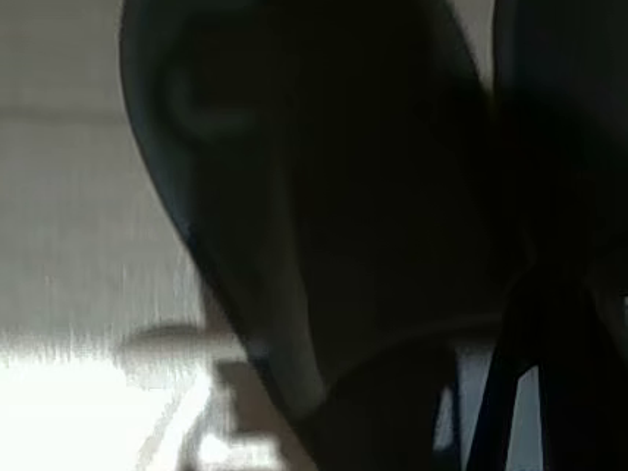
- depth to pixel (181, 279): 33.0 cm
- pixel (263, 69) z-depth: 30.9 cm
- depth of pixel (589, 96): 29.8 cm
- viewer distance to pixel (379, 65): 30.3 cm
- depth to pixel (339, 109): 30.1 cm
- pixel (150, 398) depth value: 33.2 cm
